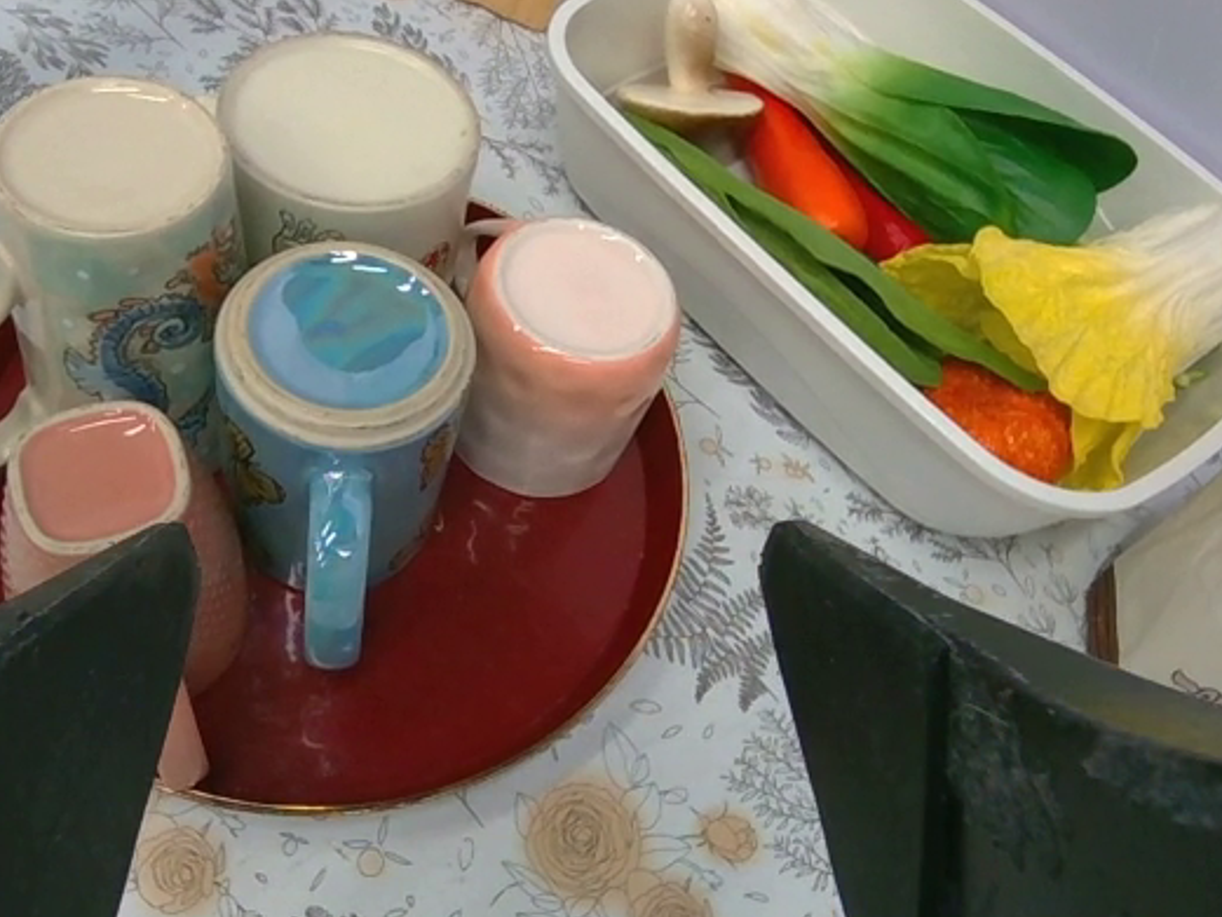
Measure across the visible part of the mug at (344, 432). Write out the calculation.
True size ≈ 14.0 cm
Edge pixels: (344, 245), (344, 667)
Size in the image = 667 - 245 = 422 px
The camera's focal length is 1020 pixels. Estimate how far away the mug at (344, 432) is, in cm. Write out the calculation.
Distance = focal length · true size / size in the image = 1020 · 14.0 / 422 = 33.8 cm
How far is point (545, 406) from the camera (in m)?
0.385
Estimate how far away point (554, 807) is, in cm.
37.1
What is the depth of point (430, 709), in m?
0.379
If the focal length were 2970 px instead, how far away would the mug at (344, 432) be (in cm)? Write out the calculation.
Distance = focal length · true size / size in the image = 2970 · 14.0 / 422 = 98.5 cm
